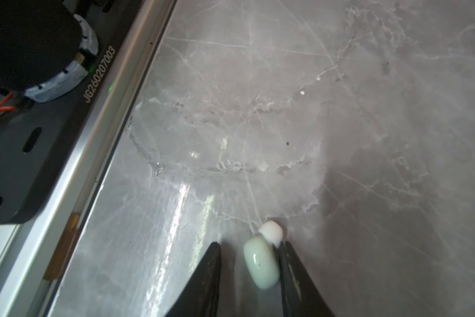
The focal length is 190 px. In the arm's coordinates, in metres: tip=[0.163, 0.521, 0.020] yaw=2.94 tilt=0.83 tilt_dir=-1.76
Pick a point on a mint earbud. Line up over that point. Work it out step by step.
Mint earbud: at (262, 266)
Going straight down, the gripper lands at: (248, 250)
Offset right in the image ~ 0.007 m
Offset up in the image ~ -0.006 m
Image right, in the arm's axes = (cos(yaw), sin(yaw)) = (cos(2.94), sin(2.94)) = (-0.980, 0.200)
Image up, in the arm's axes = (-sin(yaw), cos(yaw)) = (-0.200, -0.980)
Move = offset right * image right + offset up * image up = 0.007 * (-0.980, 0.200) + (-0.006) * (-0.200, -0.980) = (-0.006, 0.007) m
Target = tip + move = (0.163, 0.521) + (-0.006, 0.007) = (0.157, 0.528) m
Length of the move = sqrt((-0.006)**2 + 0.007**2) = 0.009 m
Lined up already (within 0.02 m)? 0.009 < 0.02, so yes
